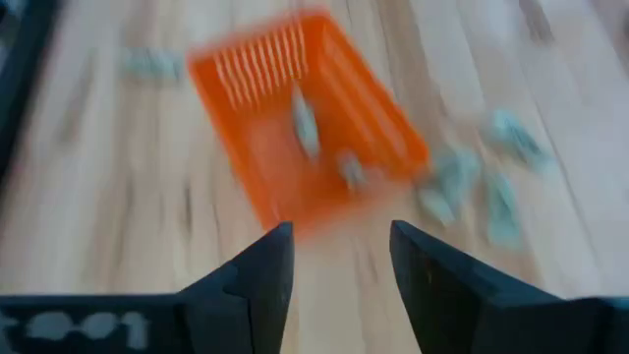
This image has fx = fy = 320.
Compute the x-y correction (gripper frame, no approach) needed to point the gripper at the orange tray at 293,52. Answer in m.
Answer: left by 0.030 m / up by 0.065 m
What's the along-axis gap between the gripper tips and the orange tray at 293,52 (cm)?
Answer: 18.7 cm
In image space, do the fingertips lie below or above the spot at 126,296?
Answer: above
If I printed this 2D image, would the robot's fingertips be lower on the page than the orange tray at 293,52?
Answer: yes
